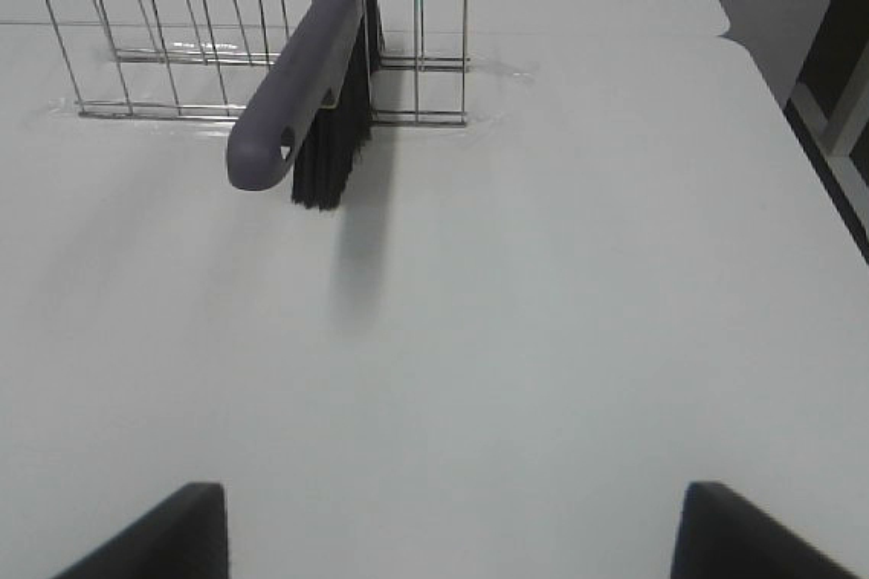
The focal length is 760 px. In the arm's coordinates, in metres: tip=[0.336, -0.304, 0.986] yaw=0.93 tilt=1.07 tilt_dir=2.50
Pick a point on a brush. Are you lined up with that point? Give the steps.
Brush: at (290, 107)
Where the gripper would land, going straight down: below the picture
Gap right in the picture ≈ -0.076 m
Gap up in the picture ≈ 0.284 m
Picture right, in the arm's axes = (cos(yaw), sin(yaw)) = (cos(0.93), sin(0.93)) = (0.598, 0.802)
Picture up, in the arm's axes = (-sin(yaw), cos(yaw)) = (-0.802, 0.598)
Move = gap right · picture right + gap up · picture up = -0.076 · (0.598, 0.802) + 0.284 · (-0.802, 0.598) = (-0.273, 0.109) m
New position = tip + move = (0.336, -0.304) + (-0.273, 0.109) = (0.063, -0.195) m
Distance to move = √((-0.273)² + 0.109²) = 0.294 m
Lined up (within 0.02 m)? 0.294 ≥ 0.02, so no
